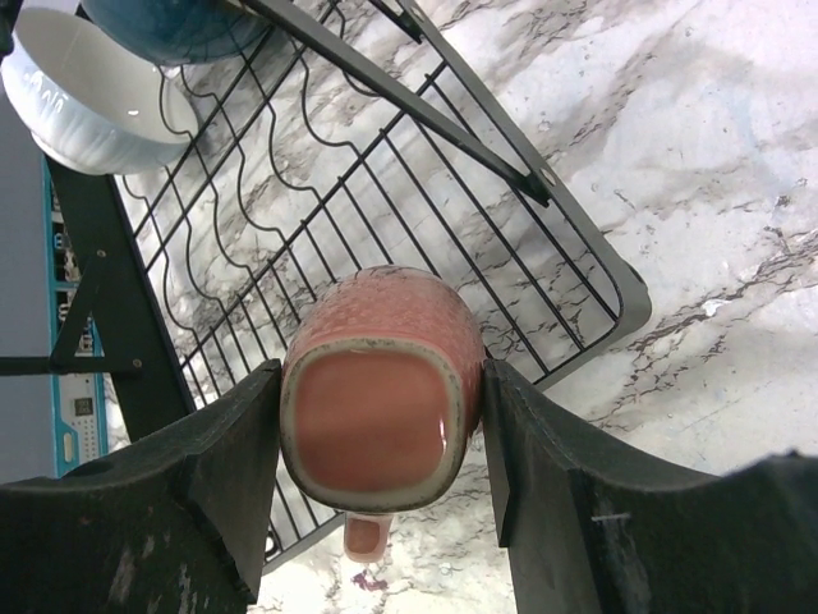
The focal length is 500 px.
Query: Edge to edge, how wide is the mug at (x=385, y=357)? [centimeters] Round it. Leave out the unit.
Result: 7
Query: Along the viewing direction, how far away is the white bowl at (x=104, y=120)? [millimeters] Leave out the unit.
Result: 282
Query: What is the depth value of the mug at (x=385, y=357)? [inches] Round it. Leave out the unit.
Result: 5
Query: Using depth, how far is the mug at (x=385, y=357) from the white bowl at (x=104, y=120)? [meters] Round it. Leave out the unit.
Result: 0.26
